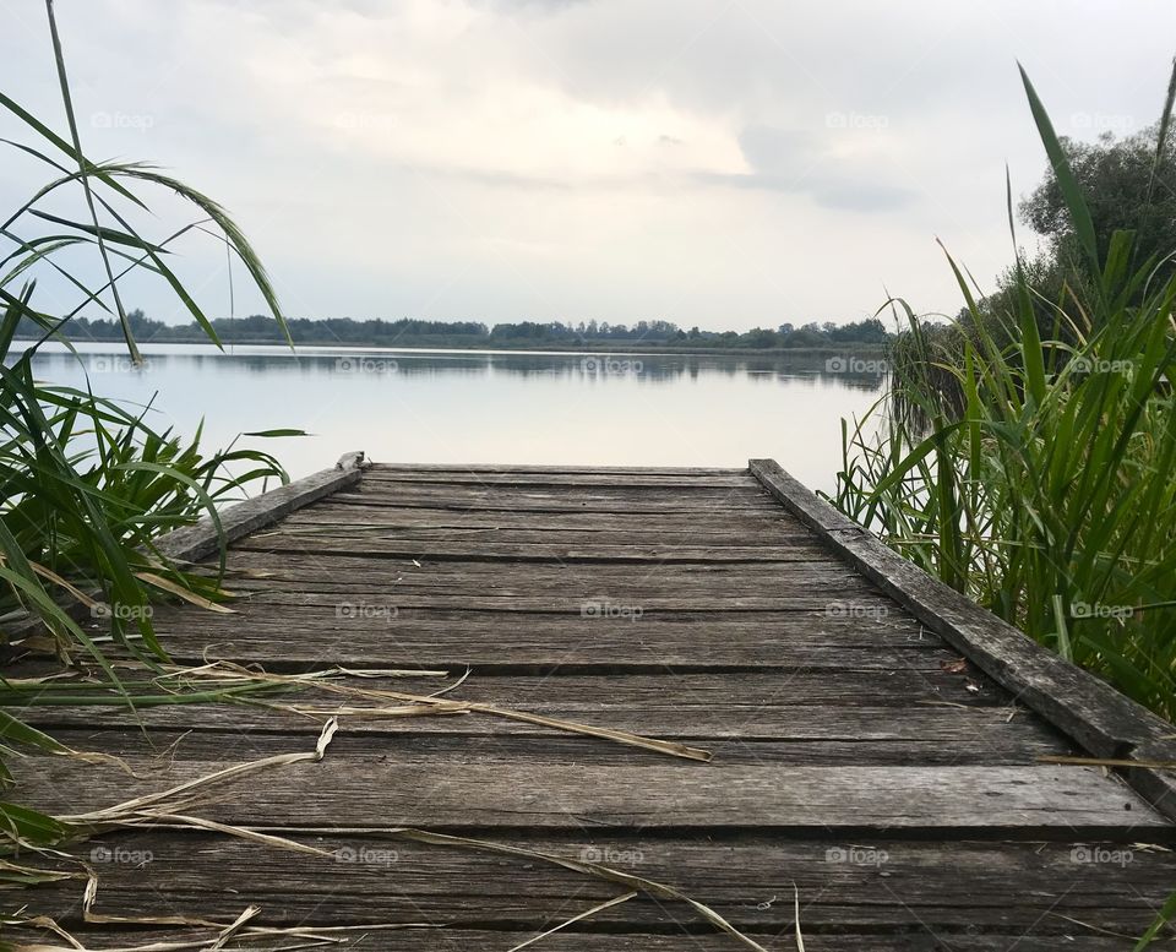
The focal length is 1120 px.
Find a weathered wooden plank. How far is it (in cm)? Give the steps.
Position in the image: (630, 793)
Edges: (21, 784), (1170, 827)
Size in pixels = √((1170 - 21)² + (827 - 784)²) = 1150 px
Real size ≈ 118.0 cm
Distance from the camera = focal length · real size / size in pixels = 1120 · 118.0 / 1150 = 114.9 cm
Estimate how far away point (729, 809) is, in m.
1.131
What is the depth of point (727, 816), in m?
1.121
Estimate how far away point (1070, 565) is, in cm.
143.5
